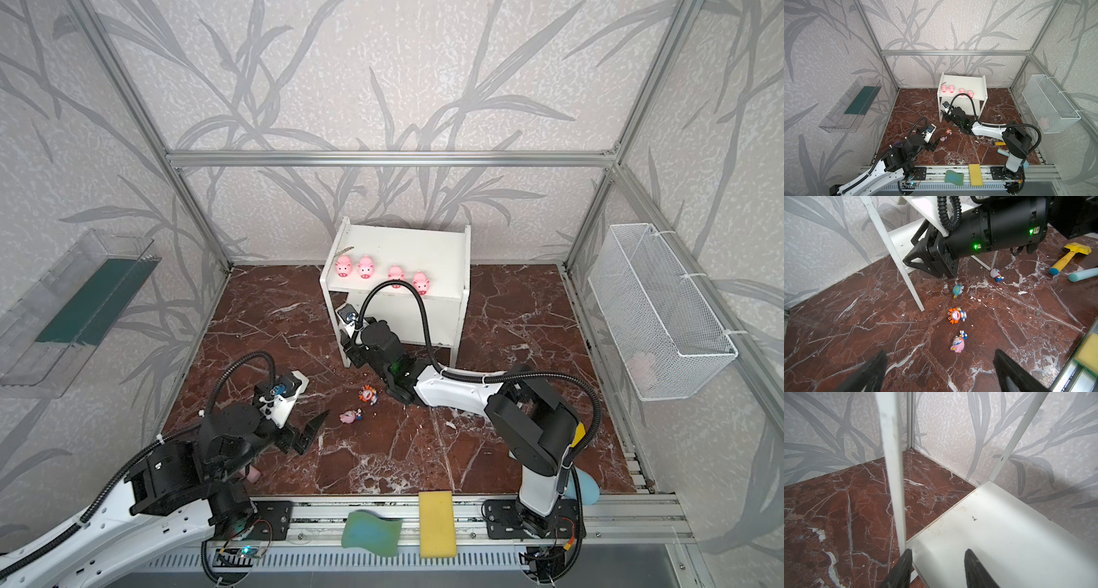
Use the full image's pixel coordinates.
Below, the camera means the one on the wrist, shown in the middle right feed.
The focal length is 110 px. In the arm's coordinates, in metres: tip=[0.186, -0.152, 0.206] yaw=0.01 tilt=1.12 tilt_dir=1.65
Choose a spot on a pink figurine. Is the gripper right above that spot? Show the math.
Pink figurine: at (958, 343)
Spot straight below the gripper: (951, 373)
Offset right in the image ~ 0.021 m
Offset up in the image ~ 0.054 m
Image right, in the arm's axes = (cos(yaw), sin(yaw)) = (cos(0.01), sin(0.01)) = (1.000, 0.010)
Image up, in the arm's axes = (-sin(yaw), cos(yaw)) = (-0.010, 1.000)
Move = offset right * image right + offset up * image up = 0.021 * (1.000, 0.010) + 0.054 * (-0.010, 1.000) = (0.020, 0.054) m
New position = tip + move = (0.186, -0.152) + (0.020, 0.054) = (0.206, -0.098) m
Distance to move = sqrt(0.020**2 + 0.054**2) = 0.058 m
Lined up (within 0.02 m)? 0.058 >= 0.02, so no
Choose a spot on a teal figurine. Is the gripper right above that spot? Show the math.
Teal figurine: at (958, 289)
Spot straight below the gripper: (951, 373)
Offset right in the image ~ 0.038 m
Offset up in the image ~ 0.216 m
Image right, in the arm's axes = (cos(yaw), sin(yaw)) = (cos(0.01), sin(0.01)) = (1.000, 0.010)
Image up, in the arm's axes = (-sin(yaw), cos(yaw)) = (-0.010, 1.000)
Move = offset right * image right + offset up * image up = 0.038 * (1.000, 0.010) + 0.216 * (-0.010, 1.000) = (0.036, 0.216) m
New position = tip + move = (0.186, -0.152) + (0.036, 0.216) = (0.222, 0.064) m
Distance to move = sqrt(0.036**2 + 0.216**2) = 0.219 m
Lined up (within 0.02 m)? 0.219 >= 0.02, so no
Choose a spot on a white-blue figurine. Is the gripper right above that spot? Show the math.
White-blue figurine: at (996, 275)
Spot straight below the gripper: (951, 373)
Offset right in the image ~ 0.169 m
Offset up in the image ~ 0.251 m
Image right, in the arm's axes = (cos(yaw), sin(yaw)) = (cos(0.01), sin(0.01)) = (1.000, 0.010)
Image up, in the arm's axes = (-sin(yaw), cos(yaw)) = (-0.010, 1.000)
Move = offset right * image right + offset up * image up = 0.169 * (1.000, 0.010) + 0.251 * (-0.010, 1.000) = (0.166, 0.253) m
New position = tip + move = (0.186, -0.152) + (0.166, 0.253) = (0.352, 0.101) m
Distance to move = sqrt(0.166**2 + 0.253**2) = 0.303 m
Lined up (within 0.02 m)? 0.303 >= 0.02, so no
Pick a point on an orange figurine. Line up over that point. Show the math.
Orange figurine: at (955, 315)
Spot straight below the gripper: (951, 373)
Offset right in the image ~ 0.020 m
Offset up in the image ~ 0.124 m
Image right, in the arm's axes = (cos(yaw), sin(yaw)) = (cos(0.01), sin(0.01)) = (1.000, 0.010)
Image up, in the arm's axes = (-sin(yaw), cos(yaw)) = (-0.010, 1.000)
Move = offset right * image right + offset up * image up = 0.020 * (1.000, 0.010) + 0.124 * (-0.010, 1.000) = (0.019, 0.124) m
New position = tip + move = (0.186, -0.152) + (0.019, 0.124) = (0.205, -0.028) m
Distance to move = sqrt(0.019**2 + 0.124**2) = 0.125 m
Already lined up (within 0.02 m)? 0.125 >= 0.02, so no
